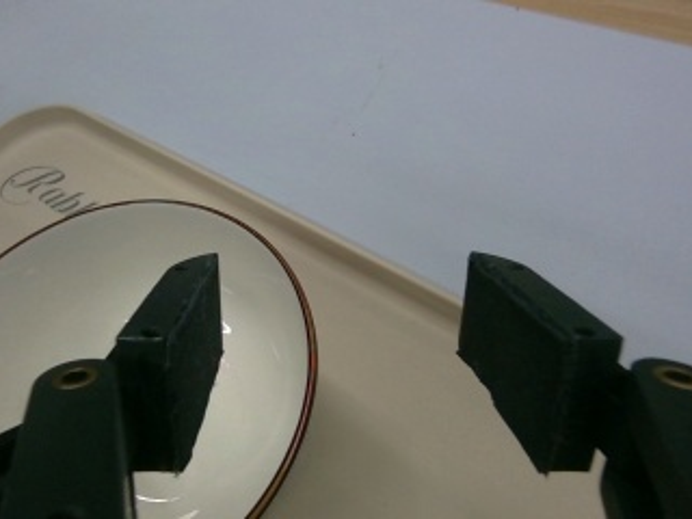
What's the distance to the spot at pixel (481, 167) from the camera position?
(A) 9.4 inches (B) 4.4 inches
(A)
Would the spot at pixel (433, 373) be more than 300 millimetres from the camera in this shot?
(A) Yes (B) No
(B)
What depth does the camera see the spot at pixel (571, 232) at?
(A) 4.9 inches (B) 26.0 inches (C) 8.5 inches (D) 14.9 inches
(C)
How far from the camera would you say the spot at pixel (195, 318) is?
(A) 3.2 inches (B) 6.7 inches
(A)
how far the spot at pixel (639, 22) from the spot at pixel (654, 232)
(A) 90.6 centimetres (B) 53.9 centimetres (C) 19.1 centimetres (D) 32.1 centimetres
(C)
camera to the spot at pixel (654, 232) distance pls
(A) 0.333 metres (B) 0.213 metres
(B)
